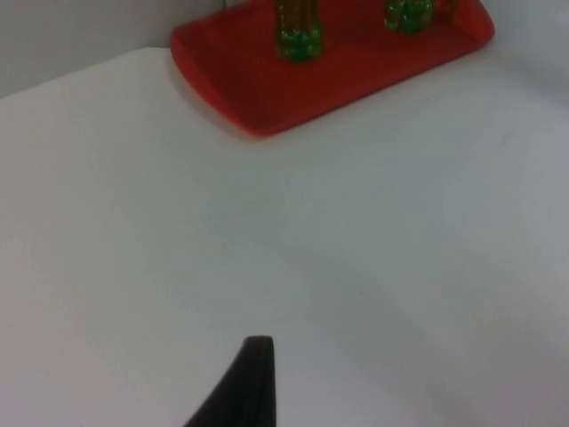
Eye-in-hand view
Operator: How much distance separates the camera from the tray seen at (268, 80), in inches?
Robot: It's about 26.3 inches away.
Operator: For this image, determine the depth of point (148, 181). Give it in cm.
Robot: It's 57.4 centimetres away.
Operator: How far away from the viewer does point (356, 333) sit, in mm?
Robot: Looks like 445 millimetres.
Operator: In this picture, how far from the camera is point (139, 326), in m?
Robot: Its depth is about 0.462 metres.
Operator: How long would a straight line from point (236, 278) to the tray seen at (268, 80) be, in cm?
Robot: I get 28.9 centimetres.
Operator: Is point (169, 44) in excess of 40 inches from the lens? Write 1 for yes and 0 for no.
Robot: 0
